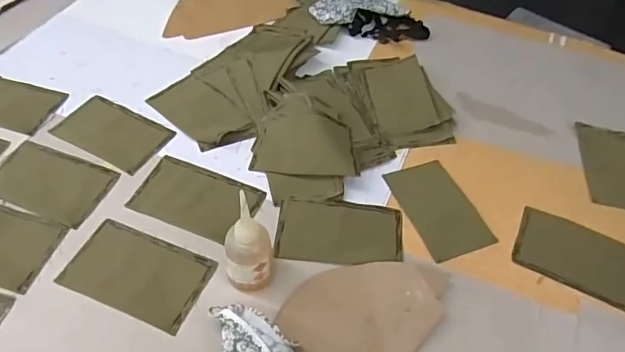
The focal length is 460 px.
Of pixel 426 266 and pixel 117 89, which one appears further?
pixel 117 89

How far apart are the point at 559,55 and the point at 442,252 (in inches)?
23.81

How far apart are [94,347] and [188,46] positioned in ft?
2.106

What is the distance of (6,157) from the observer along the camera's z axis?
2.504ft

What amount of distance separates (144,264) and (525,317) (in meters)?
0.534

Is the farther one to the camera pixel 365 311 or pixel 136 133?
pixel 136 133

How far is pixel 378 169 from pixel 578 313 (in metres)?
0.355

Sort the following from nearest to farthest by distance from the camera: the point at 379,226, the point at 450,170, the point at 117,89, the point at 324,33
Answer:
the point at 379,226 → the point at 450,170 → the point at 117,89 → the point at 324,33

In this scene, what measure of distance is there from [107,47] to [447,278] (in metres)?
0.822

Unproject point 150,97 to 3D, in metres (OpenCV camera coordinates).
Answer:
(-0.307, -0.149, 0.867)

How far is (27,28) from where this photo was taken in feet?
3.204

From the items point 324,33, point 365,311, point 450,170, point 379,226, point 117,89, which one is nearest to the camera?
point 365,311

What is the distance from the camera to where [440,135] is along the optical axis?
2.722ft

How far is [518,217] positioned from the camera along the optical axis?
728mm

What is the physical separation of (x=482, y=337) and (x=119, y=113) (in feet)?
2.309

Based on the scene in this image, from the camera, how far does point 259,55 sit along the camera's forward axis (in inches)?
35.50

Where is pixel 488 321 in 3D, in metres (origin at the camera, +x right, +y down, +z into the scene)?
(0.237, 0.195, 0.620)

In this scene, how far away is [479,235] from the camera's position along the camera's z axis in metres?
0.711

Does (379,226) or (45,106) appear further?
(45,106)

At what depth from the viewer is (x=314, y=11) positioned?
100.5 centimetres

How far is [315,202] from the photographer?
28.76 inches

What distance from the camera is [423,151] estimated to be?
81.6 cm

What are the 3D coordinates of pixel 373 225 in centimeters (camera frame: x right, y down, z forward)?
(9.3, 7.7, 70.8)
